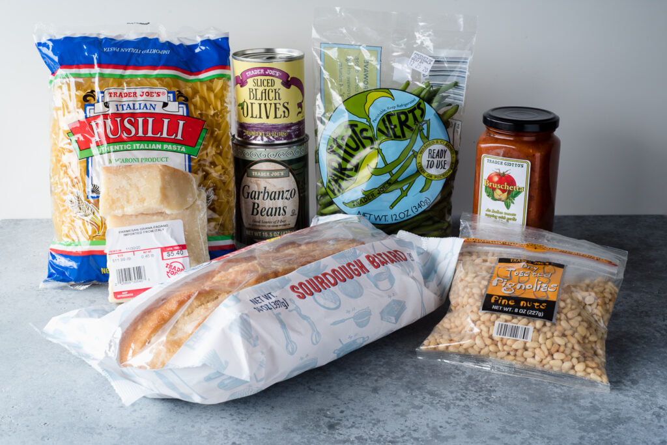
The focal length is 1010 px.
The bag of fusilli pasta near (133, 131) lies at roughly 96 cm from the camera.
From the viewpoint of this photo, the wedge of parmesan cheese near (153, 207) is 93 cm away.
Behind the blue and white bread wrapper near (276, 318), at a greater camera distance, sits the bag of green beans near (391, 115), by 21 cm.
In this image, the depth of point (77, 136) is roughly 96 cm.
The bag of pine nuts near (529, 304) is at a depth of 83 cm.
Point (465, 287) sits 87 cm from the camera.
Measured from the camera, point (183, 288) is 81 cm away.
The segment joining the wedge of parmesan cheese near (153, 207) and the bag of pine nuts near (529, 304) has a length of 35 cm.
